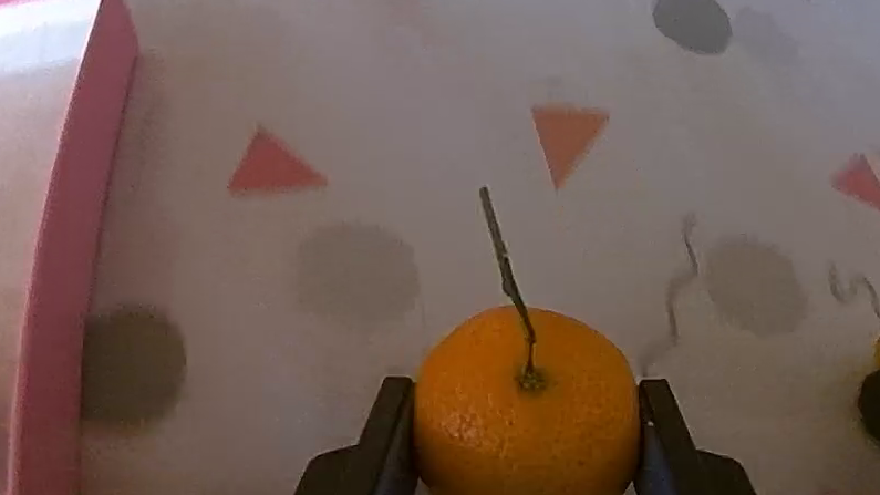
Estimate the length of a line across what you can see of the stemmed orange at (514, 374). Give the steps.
Actual size ≈ 3.4 cm
Endpoints: (417, 454), (580, 321)
Size in the image = √((580 − 417)² + (454 − 321)²) = 210 px
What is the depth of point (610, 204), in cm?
17.8
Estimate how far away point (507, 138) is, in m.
0.186
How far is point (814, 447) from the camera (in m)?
0.143
